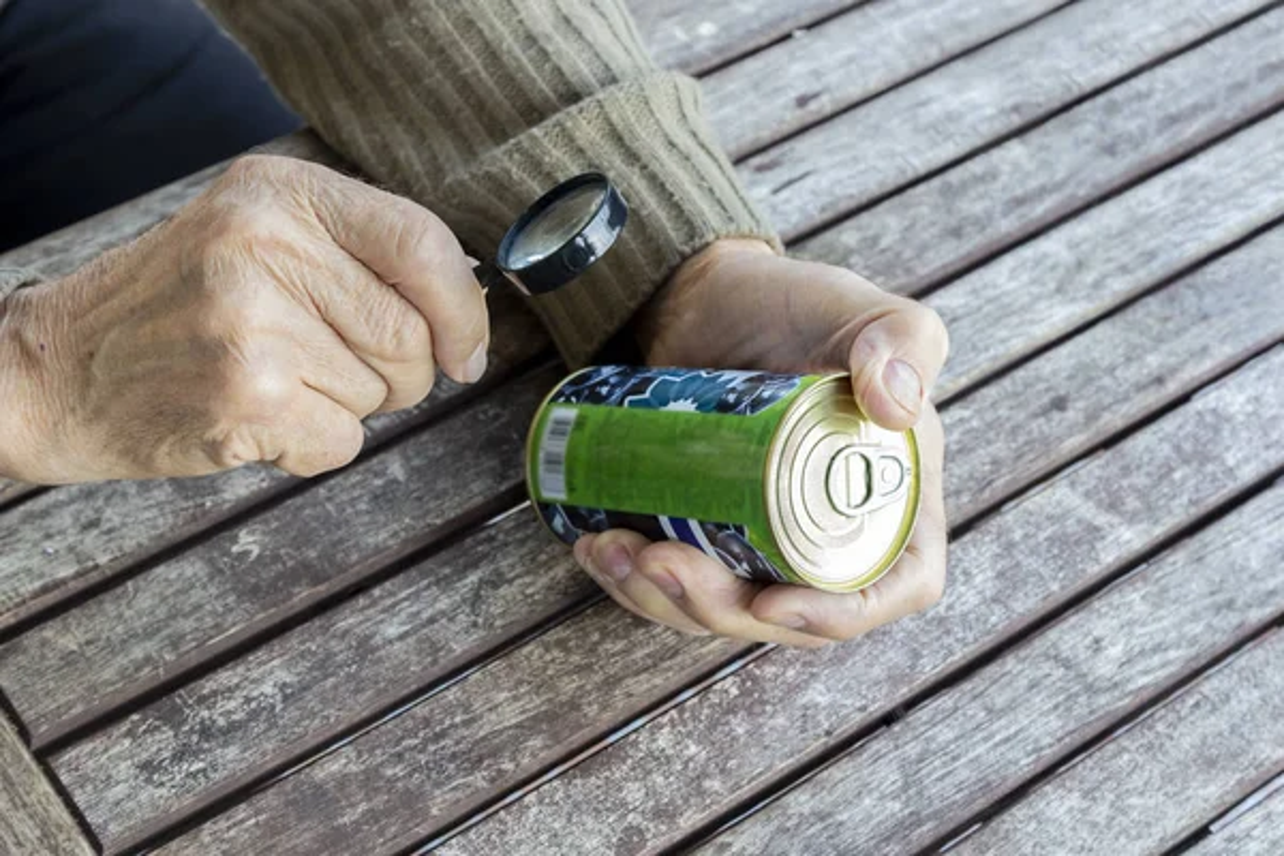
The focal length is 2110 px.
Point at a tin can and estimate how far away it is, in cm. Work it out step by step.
Position in the image: (728, 469)
Edges: (531, 435), (916, 503)
Apparent span = sqrt((916 - 531)^2 + (503 - 435)^2) = 391 px
True span ≈ 11.9 cm
Distance = focal length * true span / apparent span = 2110 * 11.9 / 391 = 64.2 cm
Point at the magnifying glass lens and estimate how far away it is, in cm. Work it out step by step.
Position in the image: (555, 225)
Edges: (508, 264), (602, 187)
Apparent span = sqrt((602 - 508)^2 + (264 - 187)^2) = 122 px
True span ≈ 3.8 cm
Distance = focal length * true span / apparent span = 2110 * 3.8 / 122 = 65.7 cm
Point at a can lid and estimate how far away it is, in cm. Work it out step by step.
Position in the image: (839, 491)
Edges: (831, 377), (850, 589)
Apparent span = sqrt((850 - 831)^2 + (589 - 377)^2) = 213 px
True span ≈ 6.4 cm
Distance = focal length * true span / apparent span = 2110 * 6.4 / 213 = 63.4 cm
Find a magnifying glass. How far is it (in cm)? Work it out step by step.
Position in the image: (559, 236)
Edges: (484, 285), (617, 191)
Apparent span = sqrt((617 - 484)^2 + (285 - 191)^2) = 163 px
True span ≈ 4.9 cm
Distance = focal length * true span / apparent span = 2110 * 4.9 / 163 = 63.4 cm
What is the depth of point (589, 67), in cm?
80.1
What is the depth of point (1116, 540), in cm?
78.8
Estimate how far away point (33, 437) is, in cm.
66.4
